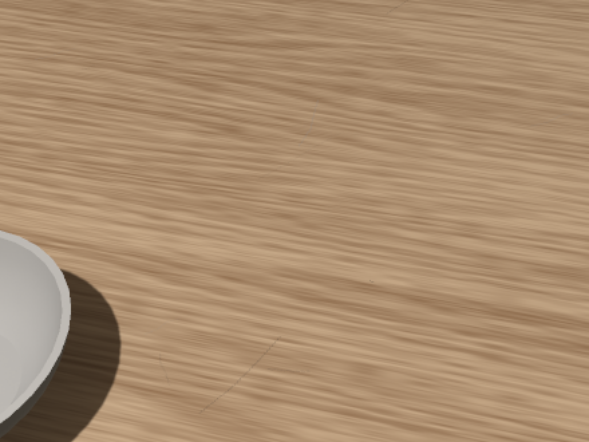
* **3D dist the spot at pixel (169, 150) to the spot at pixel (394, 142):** 3.8 inches
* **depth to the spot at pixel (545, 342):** 14.4 inches
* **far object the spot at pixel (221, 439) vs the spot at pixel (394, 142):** the spot at pixel (394, 142)
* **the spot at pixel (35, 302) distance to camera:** 15.1 inches
